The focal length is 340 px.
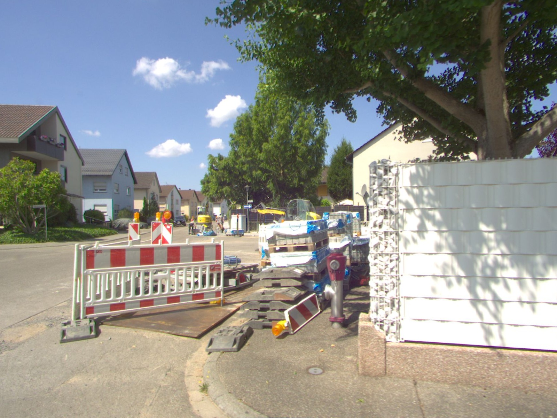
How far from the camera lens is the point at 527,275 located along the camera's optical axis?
297 centimetres

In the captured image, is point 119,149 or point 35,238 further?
point 119,149

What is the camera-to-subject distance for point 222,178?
33601 mm

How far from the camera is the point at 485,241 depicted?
3.07 m

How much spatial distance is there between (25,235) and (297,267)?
21.3 m

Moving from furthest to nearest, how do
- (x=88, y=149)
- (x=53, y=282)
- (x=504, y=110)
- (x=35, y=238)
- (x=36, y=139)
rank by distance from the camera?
(x=88, y=149)
(x=36, y=139)
(x=35, y=238)
(x=53, y=282)
(x=504, y=110)

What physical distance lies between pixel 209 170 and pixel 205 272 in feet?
99.7

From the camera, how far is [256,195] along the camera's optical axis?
3757 cm

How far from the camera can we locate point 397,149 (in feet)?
92.9

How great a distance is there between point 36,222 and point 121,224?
44.7ft

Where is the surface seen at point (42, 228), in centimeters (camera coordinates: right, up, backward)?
(-1592, -128, -2299)

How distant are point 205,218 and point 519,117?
33.0 meters

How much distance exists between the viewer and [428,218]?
319 centimetres

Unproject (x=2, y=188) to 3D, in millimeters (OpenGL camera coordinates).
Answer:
(-15685, 1103, -19436)

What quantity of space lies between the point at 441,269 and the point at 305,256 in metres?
2.58

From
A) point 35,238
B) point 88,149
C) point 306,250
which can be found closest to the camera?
point 306,250

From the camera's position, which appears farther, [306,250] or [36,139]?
[36,139]

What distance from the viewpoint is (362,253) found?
10.1 metres

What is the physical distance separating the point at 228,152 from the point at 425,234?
30027 mm

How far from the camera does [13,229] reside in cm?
2133

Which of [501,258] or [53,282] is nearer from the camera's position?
[501,258]

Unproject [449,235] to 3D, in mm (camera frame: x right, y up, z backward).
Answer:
(1587, -237, -3164)

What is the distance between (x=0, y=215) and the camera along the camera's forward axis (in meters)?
22.0
